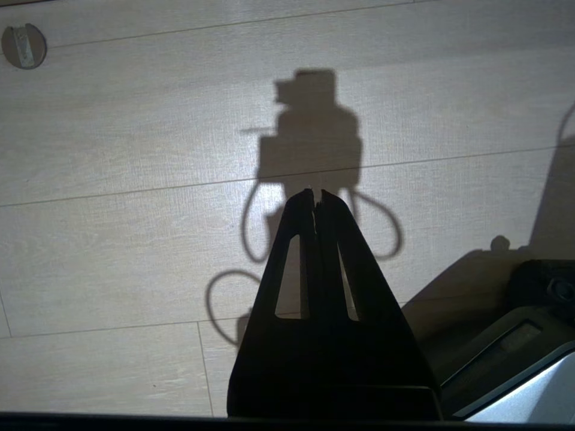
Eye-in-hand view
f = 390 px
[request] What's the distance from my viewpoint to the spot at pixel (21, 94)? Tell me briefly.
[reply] Somewhere near 20.1in.
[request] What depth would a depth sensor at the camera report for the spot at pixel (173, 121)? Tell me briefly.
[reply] Roughly 20.3in from the viewpoint.
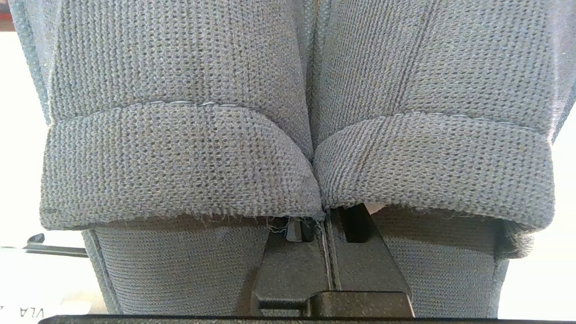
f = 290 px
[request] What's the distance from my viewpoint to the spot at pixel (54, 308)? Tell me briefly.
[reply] Somewhere near 14.5in.
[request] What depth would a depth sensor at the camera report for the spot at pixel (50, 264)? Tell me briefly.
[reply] Roughly 15.1in from the viewpoint.
